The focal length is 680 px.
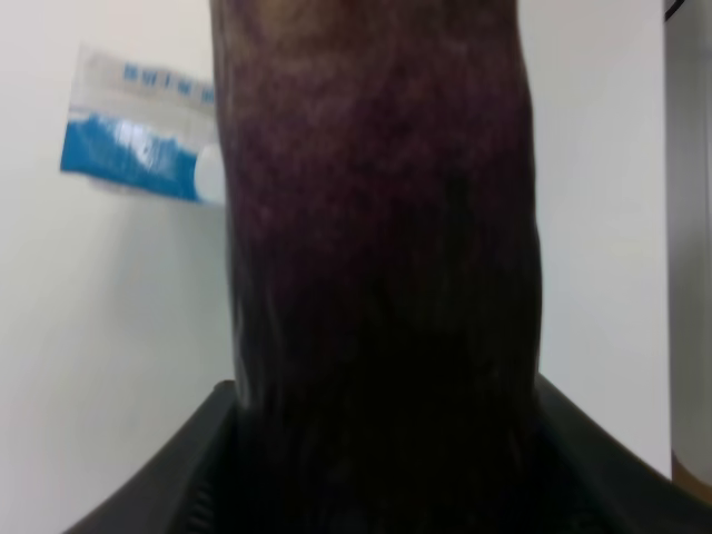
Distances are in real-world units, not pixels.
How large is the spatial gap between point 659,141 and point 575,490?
0.275 metres

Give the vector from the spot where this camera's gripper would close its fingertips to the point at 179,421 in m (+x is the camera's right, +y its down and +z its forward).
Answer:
(-0.088, 0.044, 0.201)

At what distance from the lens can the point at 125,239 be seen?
31.4 centimetres

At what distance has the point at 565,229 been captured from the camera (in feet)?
1.055

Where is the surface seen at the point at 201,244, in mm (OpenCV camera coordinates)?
(-73, -11, 316)

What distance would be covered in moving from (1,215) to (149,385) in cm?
10.2

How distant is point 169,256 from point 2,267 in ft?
0.247

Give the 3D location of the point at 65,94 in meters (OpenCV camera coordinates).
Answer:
(-0.133, -0.079, 0.309)

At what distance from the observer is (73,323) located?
1.037 feet

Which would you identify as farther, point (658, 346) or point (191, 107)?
point (658, 346)

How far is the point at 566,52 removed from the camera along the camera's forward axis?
1.036 ft

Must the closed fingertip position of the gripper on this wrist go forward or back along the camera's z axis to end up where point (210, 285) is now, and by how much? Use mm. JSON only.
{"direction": "forward", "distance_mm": 197}

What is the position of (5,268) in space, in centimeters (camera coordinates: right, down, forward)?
(-16.2, 0.0, 31.3)

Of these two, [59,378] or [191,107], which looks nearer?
[191,107]

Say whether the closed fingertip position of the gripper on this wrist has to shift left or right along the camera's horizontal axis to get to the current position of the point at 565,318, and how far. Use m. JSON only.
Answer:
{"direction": "right", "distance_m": 0.095}

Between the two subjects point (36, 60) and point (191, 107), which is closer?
point (191, 107)

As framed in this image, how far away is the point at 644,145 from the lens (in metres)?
0.320

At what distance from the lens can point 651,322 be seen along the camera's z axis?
0.327m

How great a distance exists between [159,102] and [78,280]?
14.3 centimetres

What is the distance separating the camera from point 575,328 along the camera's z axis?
1.068 feet

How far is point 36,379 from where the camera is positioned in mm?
317

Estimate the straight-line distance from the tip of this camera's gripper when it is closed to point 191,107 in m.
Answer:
0.126

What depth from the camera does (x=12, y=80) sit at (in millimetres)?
308

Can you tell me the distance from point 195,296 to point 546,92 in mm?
189

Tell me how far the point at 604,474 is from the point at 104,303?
27.5 cm
